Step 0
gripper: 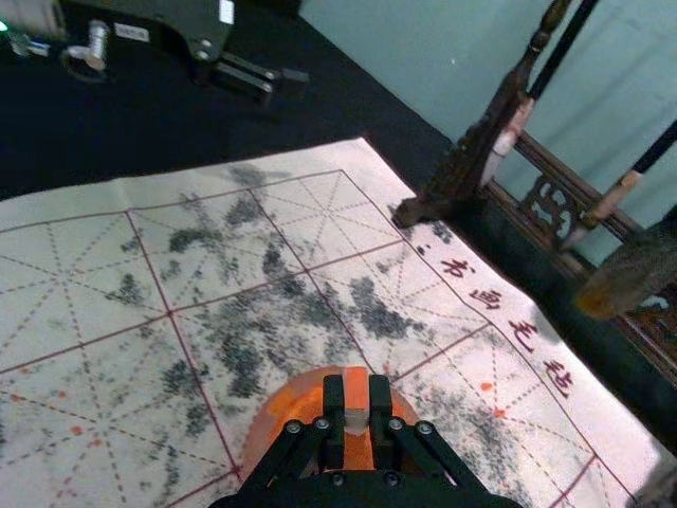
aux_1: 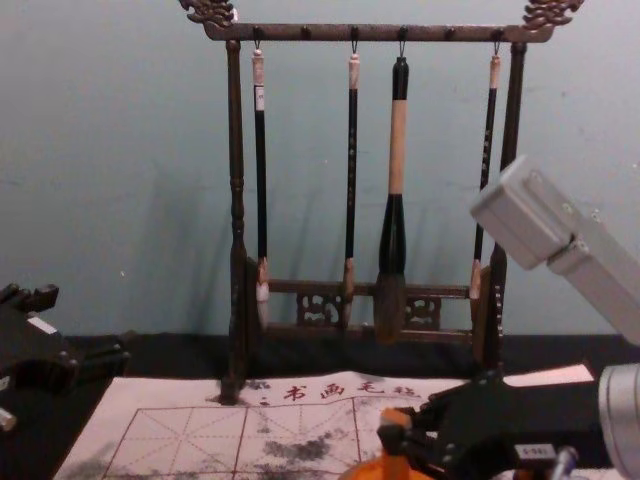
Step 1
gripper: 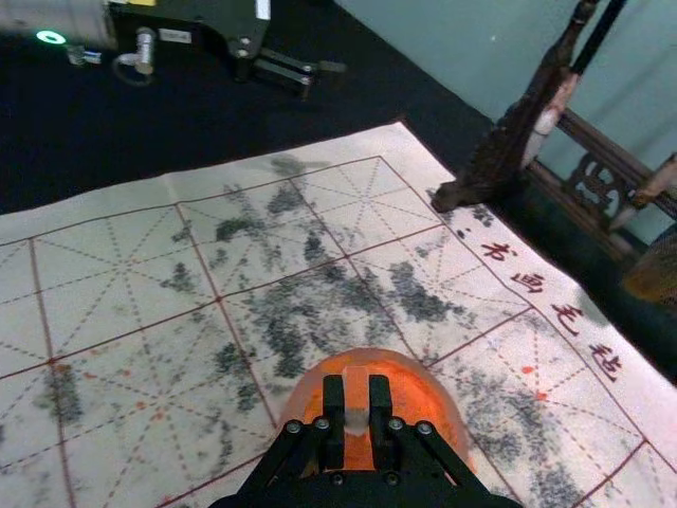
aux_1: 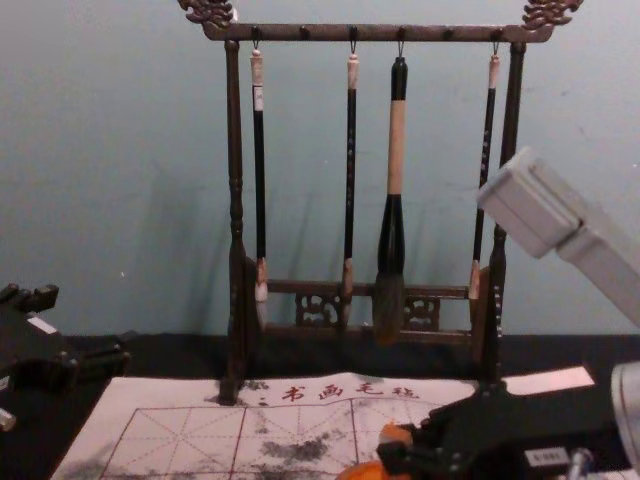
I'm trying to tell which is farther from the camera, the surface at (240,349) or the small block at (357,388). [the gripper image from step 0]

surface at (240,349)

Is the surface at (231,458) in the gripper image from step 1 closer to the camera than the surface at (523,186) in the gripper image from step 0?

yes

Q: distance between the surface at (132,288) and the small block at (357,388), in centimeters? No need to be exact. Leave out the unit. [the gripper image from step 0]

18

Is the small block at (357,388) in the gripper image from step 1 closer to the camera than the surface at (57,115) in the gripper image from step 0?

yes

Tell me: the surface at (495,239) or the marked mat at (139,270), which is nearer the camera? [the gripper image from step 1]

marked mat at (139,270)

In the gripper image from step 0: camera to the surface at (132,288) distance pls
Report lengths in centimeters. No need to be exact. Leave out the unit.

27

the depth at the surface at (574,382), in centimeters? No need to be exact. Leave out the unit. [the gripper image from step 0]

29

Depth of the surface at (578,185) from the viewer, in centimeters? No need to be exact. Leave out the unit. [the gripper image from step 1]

30

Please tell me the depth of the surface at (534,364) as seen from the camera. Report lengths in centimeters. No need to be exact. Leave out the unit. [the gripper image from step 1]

27

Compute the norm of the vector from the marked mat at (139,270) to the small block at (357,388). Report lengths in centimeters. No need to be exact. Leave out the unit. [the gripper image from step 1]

20

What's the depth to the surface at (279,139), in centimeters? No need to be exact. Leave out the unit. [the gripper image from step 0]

42

